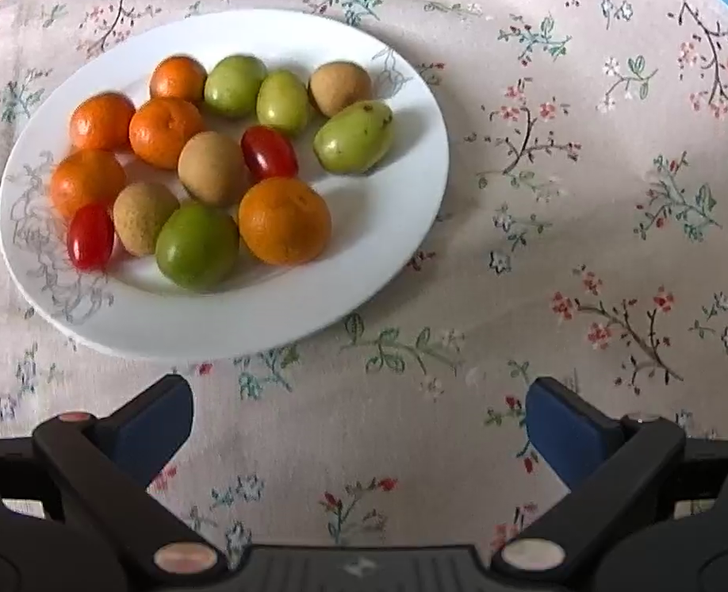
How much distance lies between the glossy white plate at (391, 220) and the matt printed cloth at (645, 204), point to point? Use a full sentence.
Going straight from the glossy white plate at (391, 220) to the matt printed cloth at (645, 204) covers 12.0 cm.

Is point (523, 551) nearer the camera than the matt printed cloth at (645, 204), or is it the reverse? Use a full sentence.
Between point (523, 551) and the matt printed cloth at (645, 204), the lens is nearest to point (523, 551).

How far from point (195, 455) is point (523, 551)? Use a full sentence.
Between point (523, 551) and point (195, 455), the distance is 15.9 cm.

